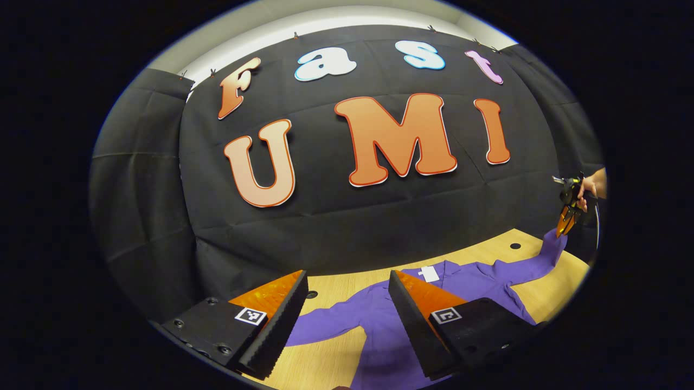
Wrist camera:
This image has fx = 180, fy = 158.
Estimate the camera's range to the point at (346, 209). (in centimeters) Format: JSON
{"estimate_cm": 60.0}

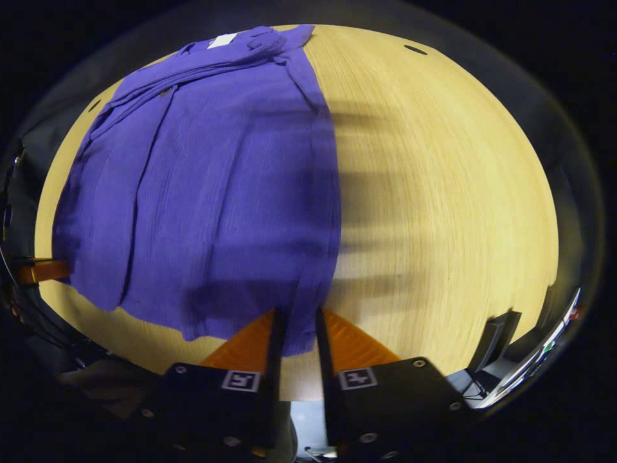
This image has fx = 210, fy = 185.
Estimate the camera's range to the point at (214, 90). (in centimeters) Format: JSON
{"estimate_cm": 15.4}

